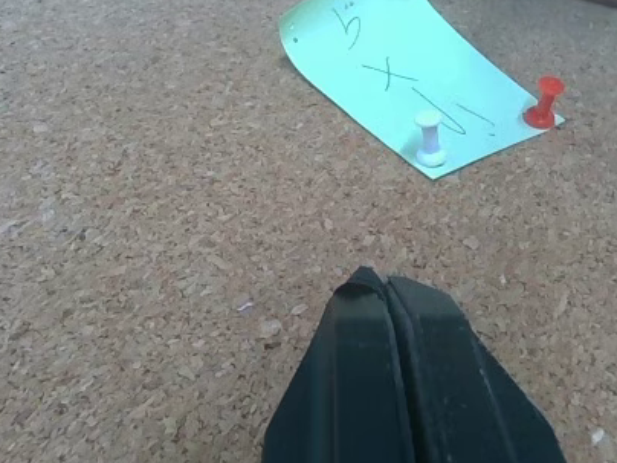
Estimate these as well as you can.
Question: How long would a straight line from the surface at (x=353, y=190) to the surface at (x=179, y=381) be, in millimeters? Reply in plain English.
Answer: distance from the surface at (x=353, y=190) to the surface at (x=179, y=381) is roughly 60 mm

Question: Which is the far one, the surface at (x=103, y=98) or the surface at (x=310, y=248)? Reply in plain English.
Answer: From the camera's viewpoint, the farther of the surface at (x=103, y=98) and the surface at (x=310, y=248) is the surface at (x=103, y=98).

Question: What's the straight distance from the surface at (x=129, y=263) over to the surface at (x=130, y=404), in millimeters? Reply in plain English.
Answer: The distance from the surface at (x=129, y=263) to the surface at (x=130, y=404) is 32 mm.

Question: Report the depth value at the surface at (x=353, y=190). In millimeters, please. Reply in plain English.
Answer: The estimated depth of the surface at (x=353, y=190) from the camera is 139 mm.

